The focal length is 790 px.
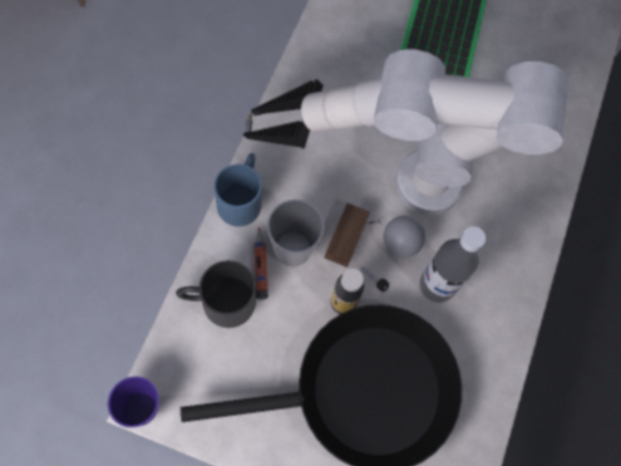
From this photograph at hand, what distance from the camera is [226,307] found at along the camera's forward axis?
4.003 feet

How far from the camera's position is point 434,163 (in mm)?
1127

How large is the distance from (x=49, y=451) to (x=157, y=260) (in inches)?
19.23

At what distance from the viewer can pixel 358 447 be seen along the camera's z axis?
1.163 m

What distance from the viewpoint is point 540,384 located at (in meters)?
1.594

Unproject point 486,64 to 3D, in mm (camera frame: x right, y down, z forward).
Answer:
(316, -302, 1396)

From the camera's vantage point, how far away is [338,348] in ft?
3.967

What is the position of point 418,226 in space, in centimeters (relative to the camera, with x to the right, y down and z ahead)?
(16.8, -1.0, 122.1)

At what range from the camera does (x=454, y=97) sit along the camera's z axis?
3.306ft

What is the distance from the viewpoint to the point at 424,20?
4.602 ft

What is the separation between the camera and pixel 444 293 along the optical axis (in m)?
1.192

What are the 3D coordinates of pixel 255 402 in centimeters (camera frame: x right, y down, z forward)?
(-7.7, 23.7, 112.4)

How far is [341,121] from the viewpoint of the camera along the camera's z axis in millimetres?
1100
